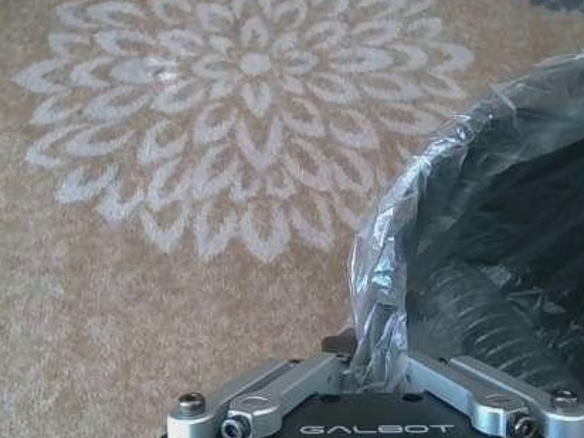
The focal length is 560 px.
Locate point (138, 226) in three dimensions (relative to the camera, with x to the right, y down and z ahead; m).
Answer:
(-0.129, 0.006, 0.481)

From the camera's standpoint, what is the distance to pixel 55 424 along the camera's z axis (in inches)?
15.81

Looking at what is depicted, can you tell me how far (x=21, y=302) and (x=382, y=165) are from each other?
1.056 feet

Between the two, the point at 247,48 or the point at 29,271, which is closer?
the point at 29,271

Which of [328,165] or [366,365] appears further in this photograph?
[328,165]

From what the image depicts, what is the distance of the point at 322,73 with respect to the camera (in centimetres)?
57.1

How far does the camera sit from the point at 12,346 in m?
0.429

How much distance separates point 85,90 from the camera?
555 mm

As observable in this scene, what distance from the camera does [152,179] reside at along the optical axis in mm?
504

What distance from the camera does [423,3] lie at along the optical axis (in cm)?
62.8

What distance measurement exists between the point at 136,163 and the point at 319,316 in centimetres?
21.7

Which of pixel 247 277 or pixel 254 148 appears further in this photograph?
pixel 254 148

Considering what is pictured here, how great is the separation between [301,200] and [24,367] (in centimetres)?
25.0

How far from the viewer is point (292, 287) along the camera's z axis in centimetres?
45.5

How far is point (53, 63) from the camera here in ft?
1.876

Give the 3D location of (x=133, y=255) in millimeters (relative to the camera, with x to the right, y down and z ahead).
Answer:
(-128, 30, 467)

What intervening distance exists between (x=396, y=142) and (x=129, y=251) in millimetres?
260

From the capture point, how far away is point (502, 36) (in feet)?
1.981

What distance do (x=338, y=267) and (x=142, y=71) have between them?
11.20 inches

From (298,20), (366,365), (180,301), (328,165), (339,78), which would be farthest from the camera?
(298,20)

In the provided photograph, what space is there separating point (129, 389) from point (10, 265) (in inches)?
5.73

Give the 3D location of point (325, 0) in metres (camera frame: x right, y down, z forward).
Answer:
(0.038, -0.245, 0.625)

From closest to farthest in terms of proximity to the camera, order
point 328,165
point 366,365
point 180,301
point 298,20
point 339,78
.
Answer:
point 366,365
point 180,301
point 328,165
point 339,78
point 298,20
